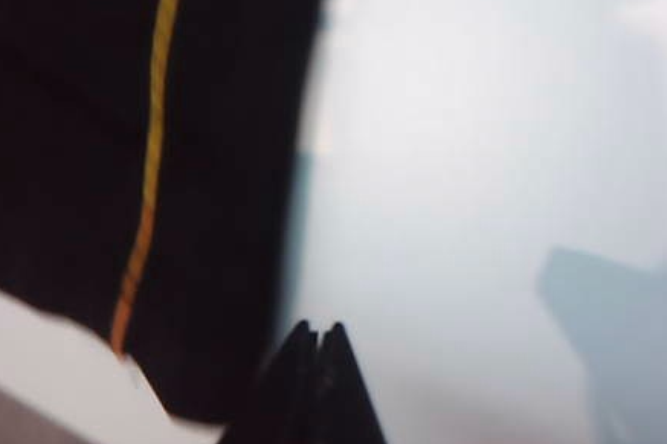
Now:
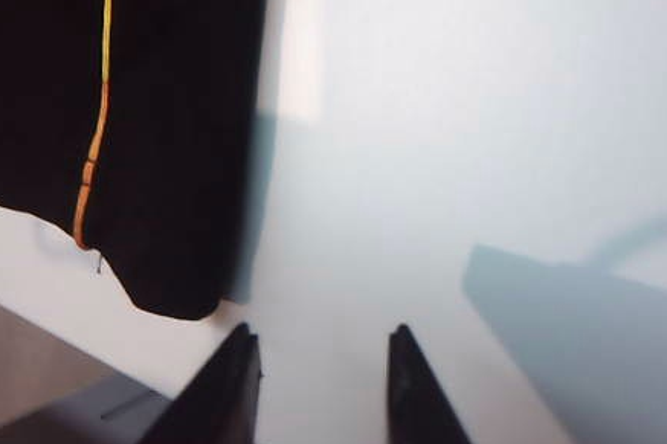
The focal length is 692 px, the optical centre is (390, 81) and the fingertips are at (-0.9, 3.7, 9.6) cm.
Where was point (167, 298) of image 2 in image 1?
[199, 403]
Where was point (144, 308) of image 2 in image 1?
[177, 417]
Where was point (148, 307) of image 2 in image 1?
[182, 414]
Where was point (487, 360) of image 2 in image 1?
out of view
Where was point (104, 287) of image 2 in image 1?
[139, 397]
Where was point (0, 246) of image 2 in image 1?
[38, 351]
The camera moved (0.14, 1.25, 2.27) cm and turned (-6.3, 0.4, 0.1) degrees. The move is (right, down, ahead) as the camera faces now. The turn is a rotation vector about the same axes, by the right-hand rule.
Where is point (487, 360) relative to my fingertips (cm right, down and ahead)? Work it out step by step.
Same point in image 1: out of view, so can't triangulate
Depth by eye ≈ 13.3 cm
Right of the camera = (x − centre x) × depth / focal length = (487 − 390) × 13.3 / 692 = 1.9 cm
Down from the camera = (y − centre y) × depth / focal length = (360 − 81) × 13.3 / 692 = 5.4 cm
Offset = (right, down, depth) − fingertips = (1.9, 5.4, 13.3) − (-0.9, 3.7, 9.6) = (2.8, 1.7, 3.7) cm
Between the fingers? no
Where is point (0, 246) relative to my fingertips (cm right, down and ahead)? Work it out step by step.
Same point in image 1: (38, 351)
Lens distortion: small
With the camera's turn undone = (38, 351) rotated by (6.3, -0.4, -0.1) degrees = (45, 268)
Shift in x = 45 − 0 = 45 px
Pixels from centre = 45 − 390 = -345 px
Depth = (focal length × move right − pixels from centre × move ahead) / shift = (692 × 0.14 − (-345) × 2.27) / 45 = (96.88 − (-783.15)) / 45 = 880.03 / 45 = 19.6 cm
Right of the camera ≈ -10.9 cm
Down from the camera ≈ 4.6 cm
Offset = (right, down, depth) − fingertips = (-10.9, 4.6, 19.6) − (-0.9, 3.7, 9.6) = (-10.0, 0.9, 10.0) cm
Between the fingers? no
